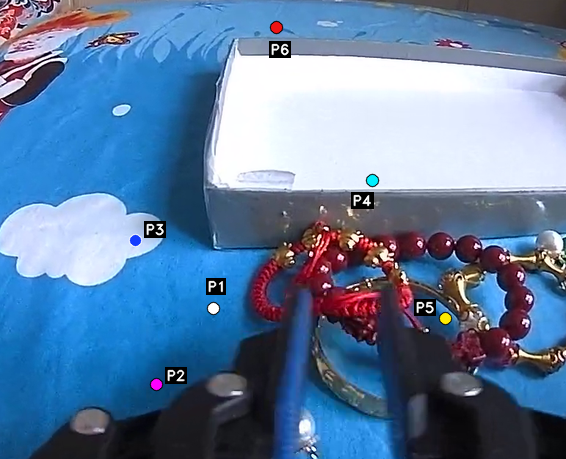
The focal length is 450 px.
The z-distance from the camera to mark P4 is 228mm.
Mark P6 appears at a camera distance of 406mm.
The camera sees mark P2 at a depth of 147mm.
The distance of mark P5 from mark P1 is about 90mm.
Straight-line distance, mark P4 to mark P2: 145mm.
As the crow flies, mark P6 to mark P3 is 295mm.
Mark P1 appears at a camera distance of 172mm.
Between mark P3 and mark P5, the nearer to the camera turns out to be mark P5.
